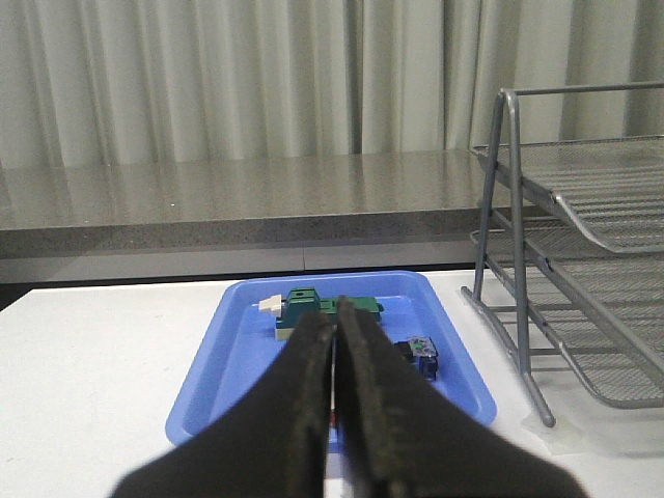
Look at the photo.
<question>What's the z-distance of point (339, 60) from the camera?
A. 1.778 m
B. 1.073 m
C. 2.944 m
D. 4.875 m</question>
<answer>B</answer>
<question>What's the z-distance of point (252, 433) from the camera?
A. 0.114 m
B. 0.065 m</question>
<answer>B</answer>
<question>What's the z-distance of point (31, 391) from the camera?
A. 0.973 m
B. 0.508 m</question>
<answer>B</answer>
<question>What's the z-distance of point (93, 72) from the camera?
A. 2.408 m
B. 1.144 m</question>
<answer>B</answer>
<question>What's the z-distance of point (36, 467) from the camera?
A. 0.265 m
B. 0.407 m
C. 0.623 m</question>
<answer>B</answer>
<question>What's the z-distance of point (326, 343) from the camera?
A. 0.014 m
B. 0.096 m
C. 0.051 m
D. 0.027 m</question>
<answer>B</answer>
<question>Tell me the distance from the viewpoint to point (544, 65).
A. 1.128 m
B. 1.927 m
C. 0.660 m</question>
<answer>A</answer>
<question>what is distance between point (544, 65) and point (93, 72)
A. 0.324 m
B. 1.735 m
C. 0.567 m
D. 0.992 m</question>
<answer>D</answer>
